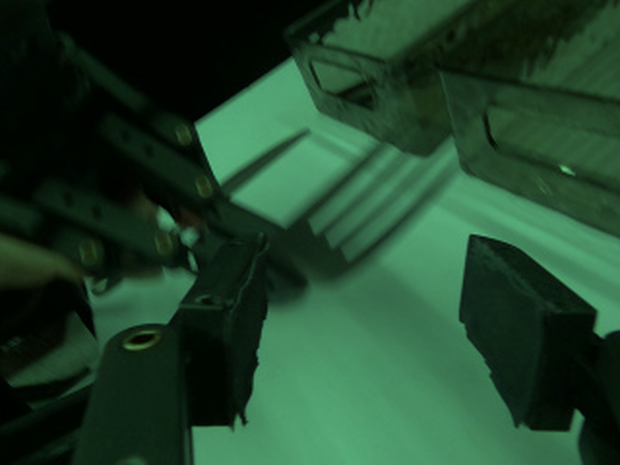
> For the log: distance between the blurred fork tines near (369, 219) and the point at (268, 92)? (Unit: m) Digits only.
0.284
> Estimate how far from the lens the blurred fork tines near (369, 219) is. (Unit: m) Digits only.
0.279
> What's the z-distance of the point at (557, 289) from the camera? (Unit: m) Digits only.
0.073
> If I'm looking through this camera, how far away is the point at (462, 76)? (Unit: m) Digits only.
0.208
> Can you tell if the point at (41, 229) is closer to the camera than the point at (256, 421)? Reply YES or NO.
YES
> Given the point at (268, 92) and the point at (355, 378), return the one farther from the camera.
point at (268, 92)
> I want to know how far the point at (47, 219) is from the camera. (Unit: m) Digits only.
0.134
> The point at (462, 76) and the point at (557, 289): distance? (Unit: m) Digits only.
0.165
